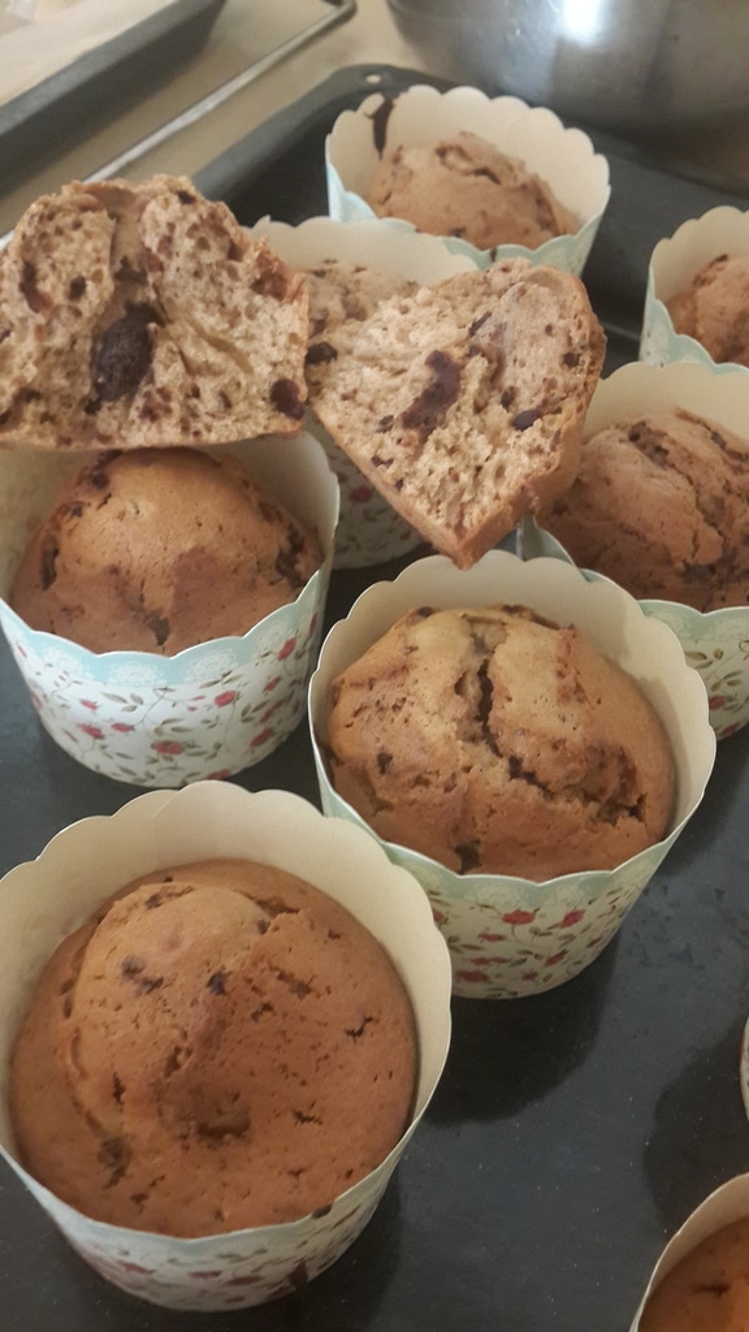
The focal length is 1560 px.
Operator: In this image, is the chocolate chip muffin at 211,1055 narrower than 2.6 centimetres?
Robot: no
Operator: Before I go further, how long is the chocolate chip at 122,354, in cm? A rough figure will do.
Robot: 2 centimetres or so.
Operator: How far is the chocolate chip muffin at 211,1055 from the chocolate chip at 122,354, in cm? A rough figure will do.
Robot: Close to 12 centimetres.
Operator: what depth is the chocolate chip muffin at 211,1055 at
Report lengths in cm. A rough figure will do.
Robot: I'd say 22 centimetres.
